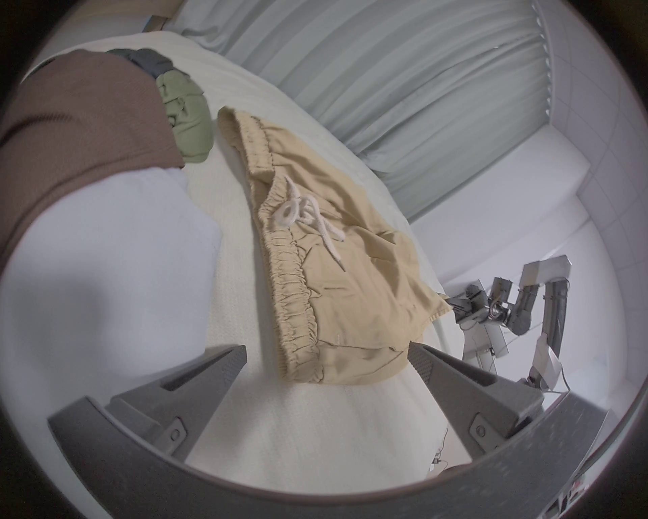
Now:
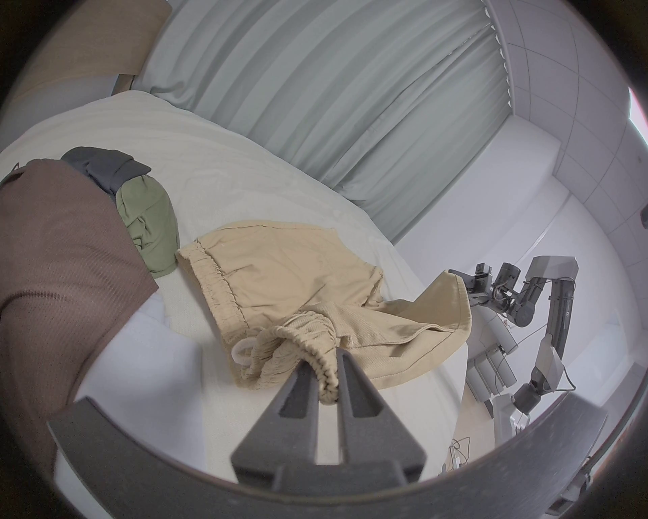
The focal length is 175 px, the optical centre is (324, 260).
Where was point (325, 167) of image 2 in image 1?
[353, 131]
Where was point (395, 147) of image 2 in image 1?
[427, 124]
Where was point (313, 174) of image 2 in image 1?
[339, 136]
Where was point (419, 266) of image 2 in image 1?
[429, 251]
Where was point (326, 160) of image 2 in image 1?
[354, 124]
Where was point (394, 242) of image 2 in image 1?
[410, 221]
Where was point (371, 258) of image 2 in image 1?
[392, 223]
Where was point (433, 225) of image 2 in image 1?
[450, 213]
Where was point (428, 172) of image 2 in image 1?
[455, 158]
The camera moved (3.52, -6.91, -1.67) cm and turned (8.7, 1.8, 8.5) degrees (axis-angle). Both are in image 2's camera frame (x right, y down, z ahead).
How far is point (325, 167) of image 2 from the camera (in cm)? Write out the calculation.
Match in image 1: (353, 131)
Lens distortion: too large to triangulate
Depth ≈ 122.8 cm
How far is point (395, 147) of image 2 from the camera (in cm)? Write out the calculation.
Match in image 1: (427, 124)
Lens distortion: too large to triangulate
Depth ≈ 122.3 cm
